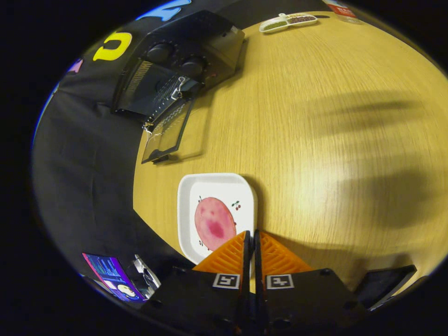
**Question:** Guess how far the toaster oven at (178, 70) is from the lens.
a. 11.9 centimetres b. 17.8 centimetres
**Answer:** b

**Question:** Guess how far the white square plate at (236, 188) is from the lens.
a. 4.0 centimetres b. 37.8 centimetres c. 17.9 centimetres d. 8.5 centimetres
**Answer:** c

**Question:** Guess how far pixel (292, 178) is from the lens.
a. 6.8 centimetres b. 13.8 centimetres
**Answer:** b

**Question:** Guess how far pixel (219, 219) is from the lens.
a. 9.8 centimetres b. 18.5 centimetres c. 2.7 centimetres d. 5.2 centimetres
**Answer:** b

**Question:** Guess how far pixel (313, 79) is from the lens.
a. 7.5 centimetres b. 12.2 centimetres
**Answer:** b

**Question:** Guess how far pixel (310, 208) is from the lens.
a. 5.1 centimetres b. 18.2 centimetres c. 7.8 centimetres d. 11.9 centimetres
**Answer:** d

